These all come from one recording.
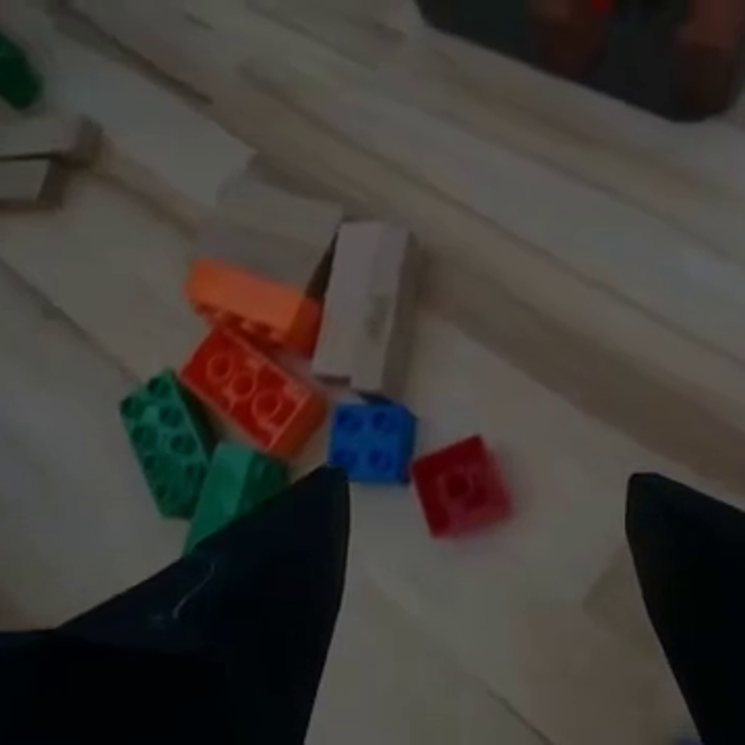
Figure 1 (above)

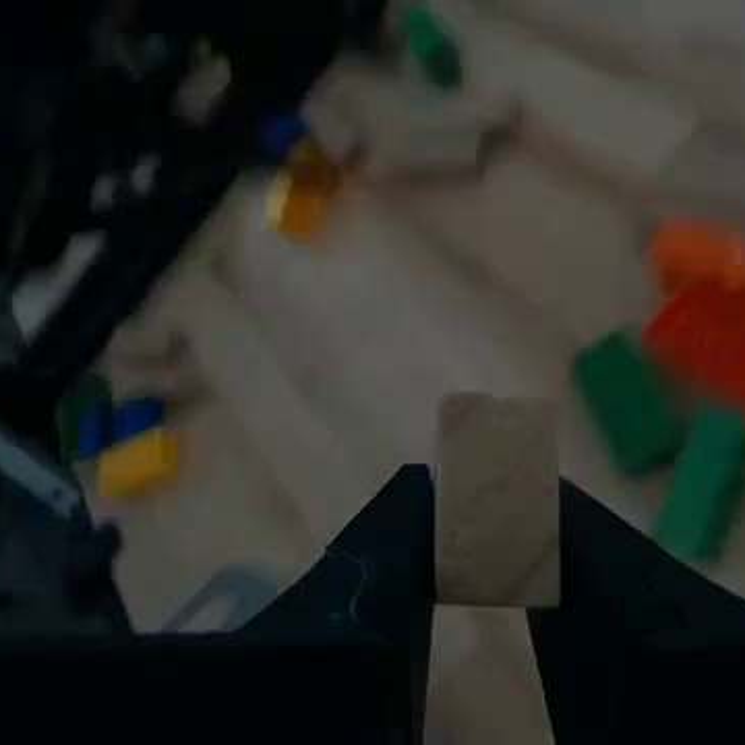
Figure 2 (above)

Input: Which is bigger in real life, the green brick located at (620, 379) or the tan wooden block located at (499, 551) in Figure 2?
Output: the green brick
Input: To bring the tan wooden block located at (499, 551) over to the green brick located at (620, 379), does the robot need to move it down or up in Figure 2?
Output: up
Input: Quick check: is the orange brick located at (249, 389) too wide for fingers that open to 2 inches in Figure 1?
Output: no
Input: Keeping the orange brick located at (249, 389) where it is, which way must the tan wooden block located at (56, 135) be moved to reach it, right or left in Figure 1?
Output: right
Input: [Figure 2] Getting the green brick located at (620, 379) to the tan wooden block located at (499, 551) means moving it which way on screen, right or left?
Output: left
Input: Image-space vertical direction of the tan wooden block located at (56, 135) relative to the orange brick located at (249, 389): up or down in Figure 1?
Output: up
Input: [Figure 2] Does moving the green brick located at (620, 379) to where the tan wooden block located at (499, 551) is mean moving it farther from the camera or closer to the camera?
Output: closer
